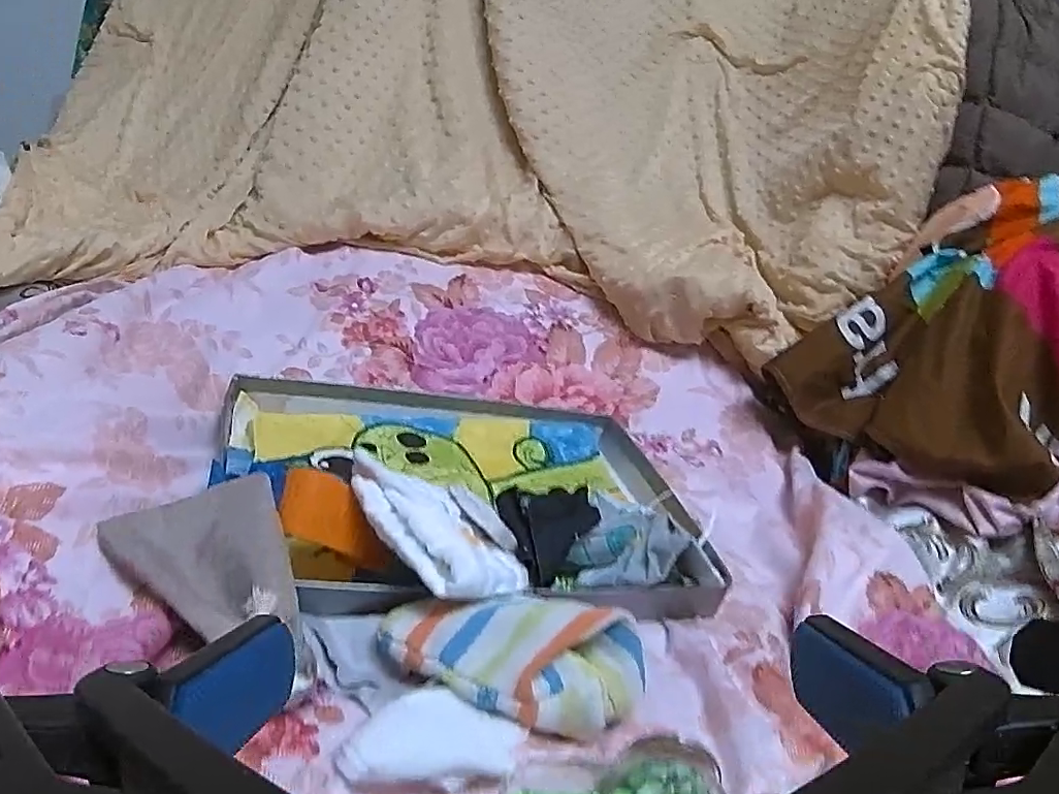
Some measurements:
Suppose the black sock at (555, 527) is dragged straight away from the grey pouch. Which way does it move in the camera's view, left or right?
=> Right.
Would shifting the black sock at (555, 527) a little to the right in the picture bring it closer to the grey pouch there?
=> No.
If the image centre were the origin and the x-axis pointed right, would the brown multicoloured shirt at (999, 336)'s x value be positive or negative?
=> Positive.
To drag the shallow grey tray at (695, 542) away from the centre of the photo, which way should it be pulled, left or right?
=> Right.
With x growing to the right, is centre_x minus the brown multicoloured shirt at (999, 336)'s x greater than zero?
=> No.
